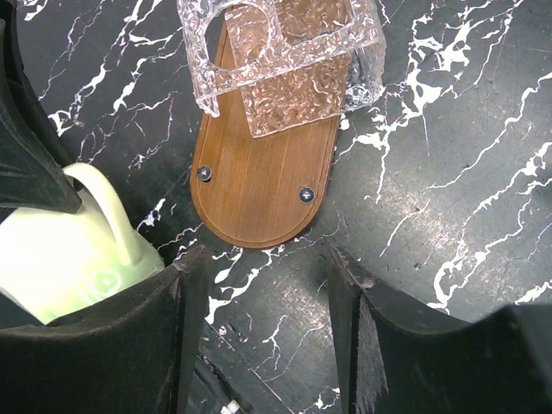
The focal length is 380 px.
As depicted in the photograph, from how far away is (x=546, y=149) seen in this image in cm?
24.9

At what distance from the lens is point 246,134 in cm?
27.3

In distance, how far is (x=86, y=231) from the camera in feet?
0.801

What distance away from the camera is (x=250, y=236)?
264 mm

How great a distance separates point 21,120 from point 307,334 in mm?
223

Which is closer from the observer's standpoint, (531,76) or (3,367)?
(3,367)

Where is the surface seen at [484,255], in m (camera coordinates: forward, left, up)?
(0.252, -0.144, -0.034)

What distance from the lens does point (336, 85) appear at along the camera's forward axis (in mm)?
256

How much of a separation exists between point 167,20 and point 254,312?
26.0cm

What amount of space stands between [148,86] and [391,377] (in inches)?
12.74

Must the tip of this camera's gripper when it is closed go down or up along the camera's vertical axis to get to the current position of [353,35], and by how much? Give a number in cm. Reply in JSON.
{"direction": "up", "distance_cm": 10.1}

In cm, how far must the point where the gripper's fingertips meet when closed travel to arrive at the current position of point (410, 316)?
8.0

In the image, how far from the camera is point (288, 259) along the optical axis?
284 millimetres

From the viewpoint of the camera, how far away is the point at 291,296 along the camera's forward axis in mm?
281

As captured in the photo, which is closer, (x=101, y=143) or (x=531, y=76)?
(x=531, y=76)

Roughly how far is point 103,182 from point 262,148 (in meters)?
0.107

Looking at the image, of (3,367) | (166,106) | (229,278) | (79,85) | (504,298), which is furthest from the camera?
(79,85)

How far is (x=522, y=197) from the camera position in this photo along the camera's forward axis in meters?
0.250

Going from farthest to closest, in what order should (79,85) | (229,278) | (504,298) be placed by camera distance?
1. (79,85)
2. (229,278)
3. (504,298)

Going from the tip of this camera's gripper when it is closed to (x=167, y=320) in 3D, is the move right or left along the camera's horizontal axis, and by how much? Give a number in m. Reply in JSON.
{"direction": "left", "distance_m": 0.023}

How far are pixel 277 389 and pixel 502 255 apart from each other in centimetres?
18.7

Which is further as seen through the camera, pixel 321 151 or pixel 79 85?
pixel 79 85

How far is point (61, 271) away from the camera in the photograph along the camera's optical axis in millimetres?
236

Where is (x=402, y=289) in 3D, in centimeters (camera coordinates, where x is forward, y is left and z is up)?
(26.3, -9.0, -5.9)

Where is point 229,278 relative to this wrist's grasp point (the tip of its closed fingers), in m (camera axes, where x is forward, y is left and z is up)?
(0.145, 0.032, -0.037)

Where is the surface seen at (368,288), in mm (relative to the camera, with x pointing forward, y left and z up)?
(96, -24, -21)

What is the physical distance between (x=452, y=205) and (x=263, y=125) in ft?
0.476
